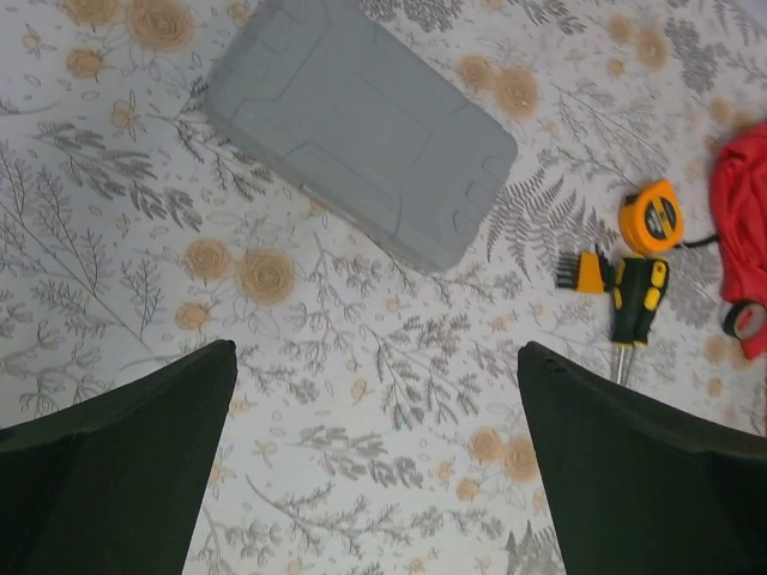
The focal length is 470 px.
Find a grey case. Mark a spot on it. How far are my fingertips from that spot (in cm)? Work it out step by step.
Where the fingertips would meet: pixel (374, 352), depth ≈ 14.9 cm
Grey case: pixel (361, 126), depth ≈ 30.1 cm
Ahead = object depth - fingertip depth = 30.1 - 14.9 = 15.2 cm
Right of the fingertips ≈ -1.2 cm
Down from the fingertips ≈ -12.7 cm
Distance = √(ahead² + right² + down²) = √(15.2² + (-1.2)² + (-12.7)²) = 19.8 cm
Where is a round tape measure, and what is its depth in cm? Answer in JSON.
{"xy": [650, 216], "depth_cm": 42.1}
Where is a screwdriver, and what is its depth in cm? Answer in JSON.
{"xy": [635, 306], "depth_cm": 41.2}
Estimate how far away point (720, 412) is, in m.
0.477
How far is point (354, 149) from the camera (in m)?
0.300
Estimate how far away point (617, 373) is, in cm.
43.1
